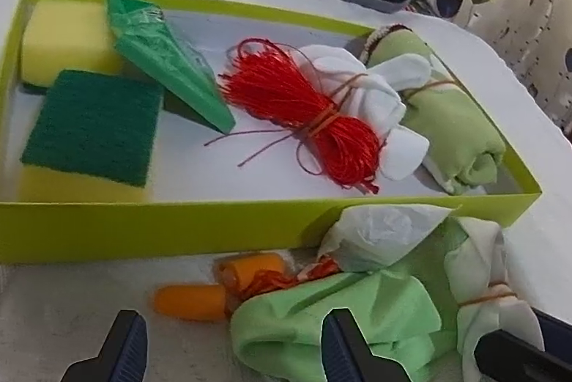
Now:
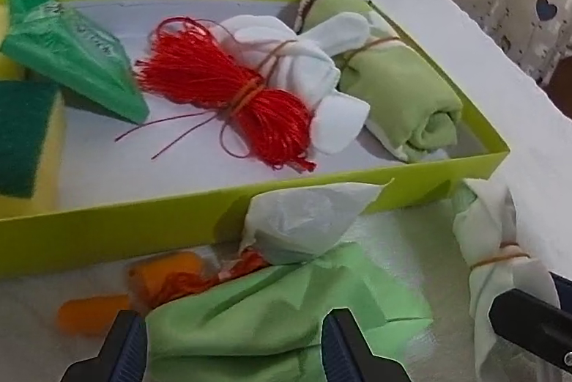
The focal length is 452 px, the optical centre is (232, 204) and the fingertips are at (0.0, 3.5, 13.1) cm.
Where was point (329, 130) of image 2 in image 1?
[395, 159]
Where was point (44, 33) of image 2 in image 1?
[154, 37]
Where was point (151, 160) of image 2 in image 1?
[238, 168]
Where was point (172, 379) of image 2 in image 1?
[260, 364]
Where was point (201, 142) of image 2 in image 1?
[280, 157]
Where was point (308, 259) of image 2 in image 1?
[376, 269]
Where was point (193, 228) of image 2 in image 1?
[283, 232]
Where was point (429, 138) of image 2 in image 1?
[474, 175]
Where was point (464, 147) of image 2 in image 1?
[502, 186]
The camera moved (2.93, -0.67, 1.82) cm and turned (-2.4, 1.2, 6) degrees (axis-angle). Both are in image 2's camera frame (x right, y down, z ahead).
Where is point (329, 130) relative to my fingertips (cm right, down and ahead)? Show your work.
Match in image 1: (395, 159)
Lens distortion: too large to triangulate
Depth by eye ≈ 18.4 cm
Right of the camera ≈ 4.1 cm
Down from the camera ≈ -3.1 cm
From the fingertips = (right, down, depth) − fingertips = (4.1, -3.1, 18.4) − (0.0, 3.5, 13.1) = (4.1, -6.6, 5.3) cm
Between the fingers? no
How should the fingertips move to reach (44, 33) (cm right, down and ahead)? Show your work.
Match in image 1: (154, 37)
Lens distortion: too large to triangulate
Depth by eye ≈ 15.6 cm
Right of the camera ≈ -7.3 cm
Down from the camera ≈ -6.6 cm
From the fingertips = (right, down, depth) − fingertips = (-7.3, -6.6, 15.6) − (0.0, 3.5, 13.1) = (-7.3, -10.1, 2.5) cm
Between the fingers? no
